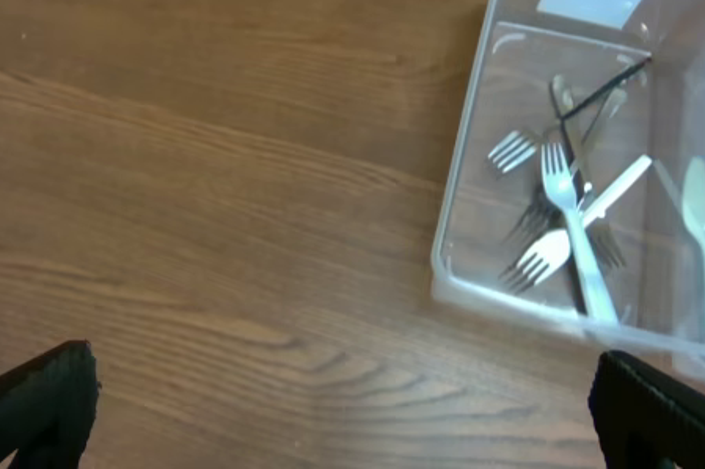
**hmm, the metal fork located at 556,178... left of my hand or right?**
right

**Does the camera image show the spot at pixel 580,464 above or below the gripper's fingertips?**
below

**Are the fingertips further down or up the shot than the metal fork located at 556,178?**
down

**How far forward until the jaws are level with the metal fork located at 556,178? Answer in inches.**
12.3

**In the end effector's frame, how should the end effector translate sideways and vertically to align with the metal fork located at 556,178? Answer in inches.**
6.8 to the right; 4.2 down

